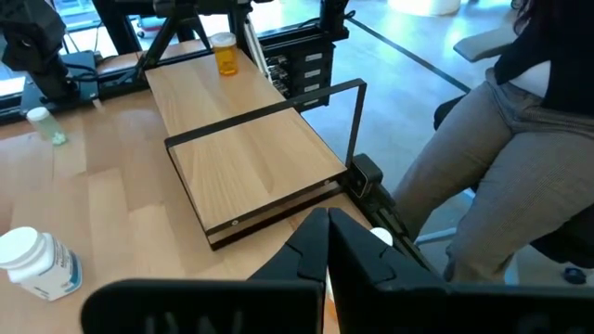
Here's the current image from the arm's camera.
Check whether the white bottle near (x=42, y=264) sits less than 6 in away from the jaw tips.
no
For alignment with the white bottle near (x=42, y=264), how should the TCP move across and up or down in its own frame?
10.6 in to the left, 5.3 in down
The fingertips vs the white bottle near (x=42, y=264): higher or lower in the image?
higher
